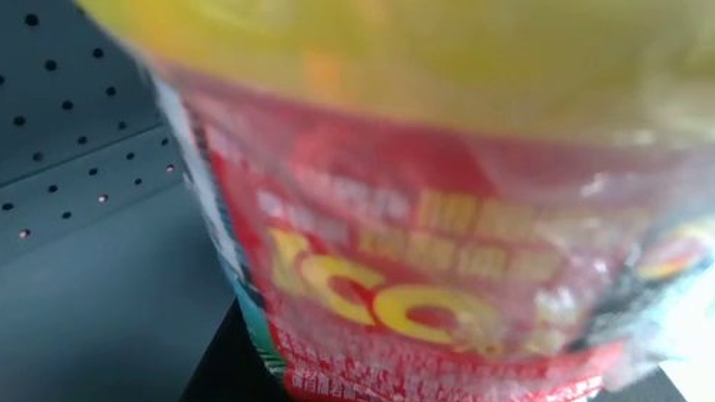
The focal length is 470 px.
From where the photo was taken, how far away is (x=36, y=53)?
26.3 cm

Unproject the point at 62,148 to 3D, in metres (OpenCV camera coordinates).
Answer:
(-0.185, -0.032, 0.296)

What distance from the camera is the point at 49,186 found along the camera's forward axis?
11.79 inches

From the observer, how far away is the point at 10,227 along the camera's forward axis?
29.4 centimetres

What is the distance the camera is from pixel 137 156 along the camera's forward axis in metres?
0.334

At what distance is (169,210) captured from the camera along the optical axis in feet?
1.227

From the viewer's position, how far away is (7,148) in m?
0.274

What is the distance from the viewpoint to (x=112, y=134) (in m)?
0.314

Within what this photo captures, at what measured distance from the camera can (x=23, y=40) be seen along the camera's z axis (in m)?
0.256

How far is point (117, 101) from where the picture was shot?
30.6 cm
